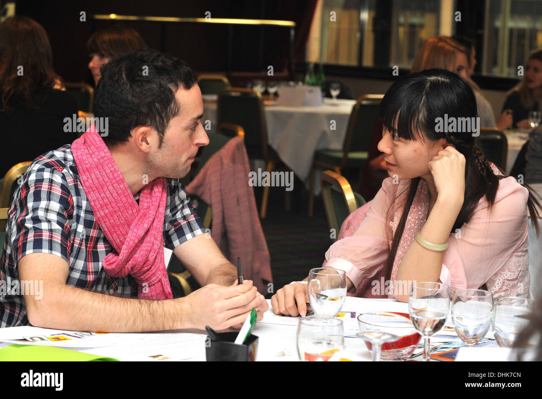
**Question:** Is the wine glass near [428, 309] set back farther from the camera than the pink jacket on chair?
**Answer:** no

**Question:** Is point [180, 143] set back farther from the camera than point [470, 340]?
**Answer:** yes

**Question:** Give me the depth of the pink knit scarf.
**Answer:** 6.4 ft

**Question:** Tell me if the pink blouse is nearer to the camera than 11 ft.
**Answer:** yes

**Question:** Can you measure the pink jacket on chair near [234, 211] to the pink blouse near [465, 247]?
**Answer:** 3.4 ft

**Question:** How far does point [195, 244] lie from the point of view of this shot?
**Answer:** 7.0 ft

